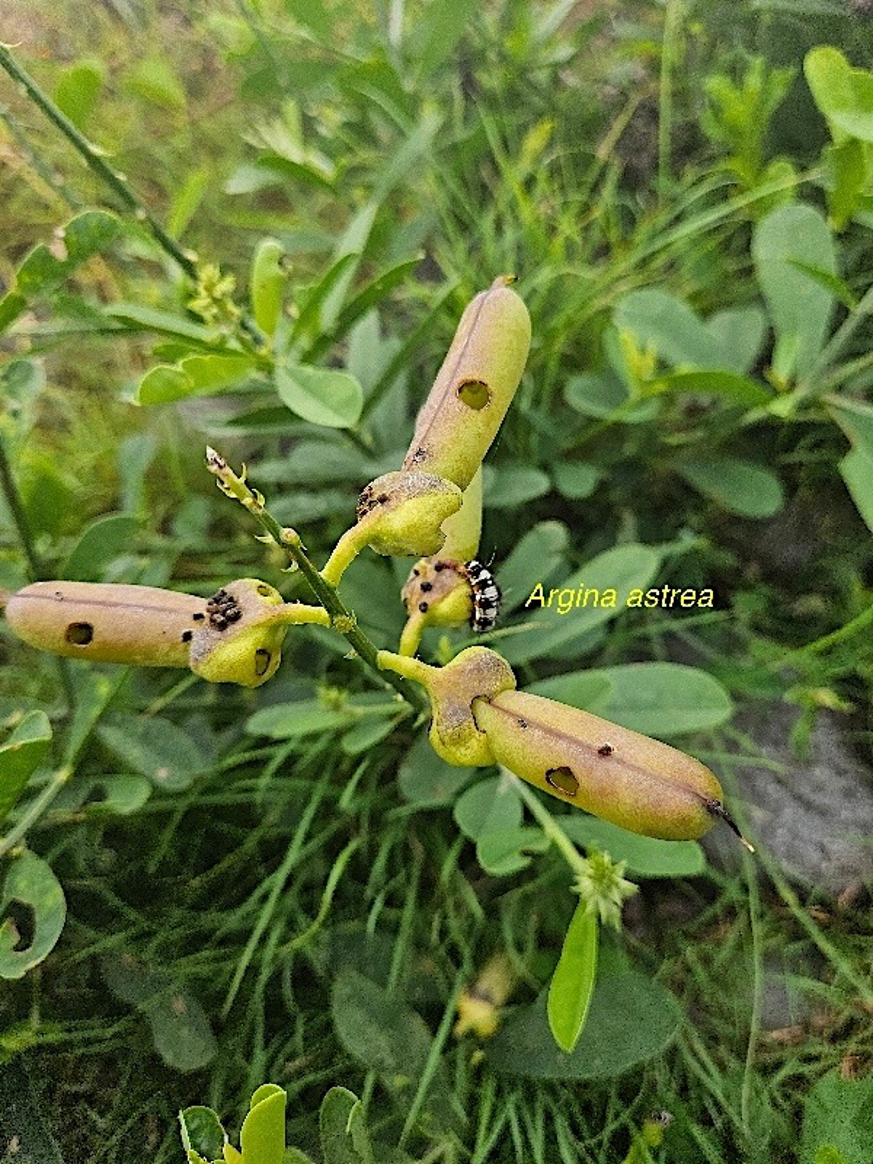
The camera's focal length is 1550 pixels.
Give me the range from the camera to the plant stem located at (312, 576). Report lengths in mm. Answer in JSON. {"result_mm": 214}
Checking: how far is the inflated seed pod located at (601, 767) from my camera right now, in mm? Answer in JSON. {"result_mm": 207}
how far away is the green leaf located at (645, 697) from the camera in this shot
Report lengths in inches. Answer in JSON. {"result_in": 11.4}
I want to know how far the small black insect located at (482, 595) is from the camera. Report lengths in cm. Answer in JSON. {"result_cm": 23.7}
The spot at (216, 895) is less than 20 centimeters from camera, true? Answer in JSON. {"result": false}
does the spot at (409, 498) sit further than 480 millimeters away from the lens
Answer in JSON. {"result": false}
